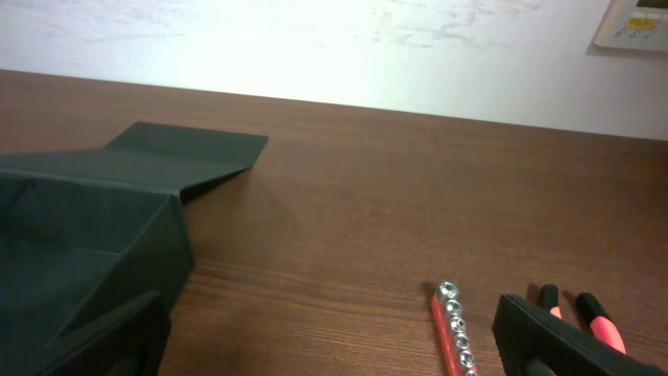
(1) Between the point at (x=125, y=57) and the point at (x=25, y=32), how far is it?
A) 17.8 cm B) 12.5 cm
Solution: A) 17.8 cm
(2) Camera distance of the point at (x=355, y=331)?
A) 53.3 cm B) 108.7 cm C) 26.1 cm D) 12.8 cm
Solution: C) 26.1 cm
(3) Which of these is closer to the viewer: the point at (x=487, y=166) or the point at (x=125, y=57)?
A) the point at (x=487, y=166) B) the point at (x=125, y=57)
Solution: A) the point at (x=487, y=166)
(4) Give me the range from the camera to the point at (x=25, y=32).
A) 39.1 cm B) 59.6 cm
Solution: B) 59.6 cm
(5) Tell me whether the point at (x=120, y=195) is closer to the camera than the point at (x=363, y=24).
A) No B) Yes
Solution: B) Yes
